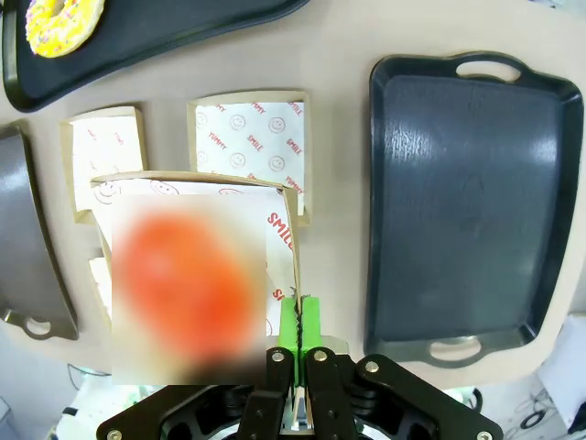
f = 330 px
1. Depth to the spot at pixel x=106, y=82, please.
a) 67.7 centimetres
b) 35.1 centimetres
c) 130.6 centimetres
b) 35.1 centimetres
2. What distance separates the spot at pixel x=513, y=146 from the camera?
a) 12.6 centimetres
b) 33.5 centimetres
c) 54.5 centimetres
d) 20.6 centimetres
b) 33.5 centimetres
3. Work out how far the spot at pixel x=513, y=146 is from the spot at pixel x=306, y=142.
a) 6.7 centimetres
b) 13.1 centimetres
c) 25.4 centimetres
c) 25.4 centimetres
